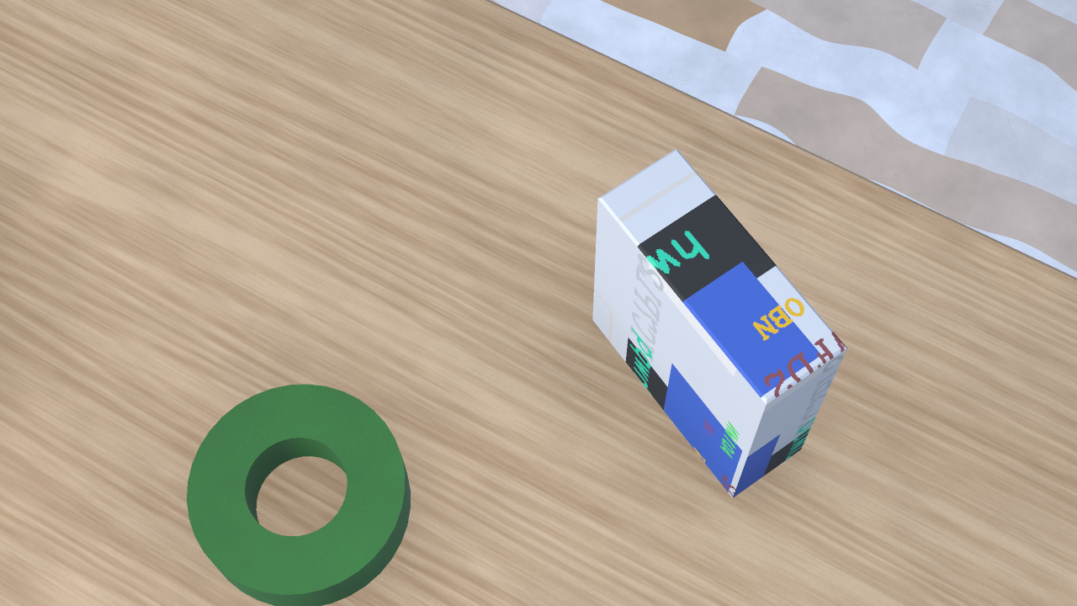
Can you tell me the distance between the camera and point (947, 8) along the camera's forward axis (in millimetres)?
1278

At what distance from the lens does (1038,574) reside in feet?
1.54

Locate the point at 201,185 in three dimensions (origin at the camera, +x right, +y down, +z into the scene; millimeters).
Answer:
(-120, -42, 531)

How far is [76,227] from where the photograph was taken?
52.5 centimetres

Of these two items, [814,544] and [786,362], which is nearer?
[786,362]

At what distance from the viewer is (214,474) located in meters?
0.47

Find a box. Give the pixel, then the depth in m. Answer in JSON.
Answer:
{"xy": [709, 322], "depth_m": 0.409}

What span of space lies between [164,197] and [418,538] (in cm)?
15.6

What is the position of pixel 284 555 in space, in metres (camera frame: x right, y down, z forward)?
(-0.078, 0.077, 0.457)

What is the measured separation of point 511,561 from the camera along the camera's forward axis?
474mm

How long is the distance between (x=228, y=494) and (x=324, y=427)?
0.119ft

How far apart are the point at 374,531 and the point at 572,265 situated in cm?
11.9

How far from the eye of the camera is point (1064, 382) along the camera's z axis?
0.50 m

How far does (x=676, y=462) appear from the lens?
487 millimetres

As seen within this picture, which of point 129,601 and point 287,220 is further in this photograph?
point 287,220

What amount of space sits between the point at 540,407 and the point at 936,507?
0.13m

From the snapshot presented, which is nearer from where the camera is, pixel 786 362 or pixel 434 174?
pixel 786 362

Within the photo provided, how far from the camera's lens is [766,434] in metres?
0.43
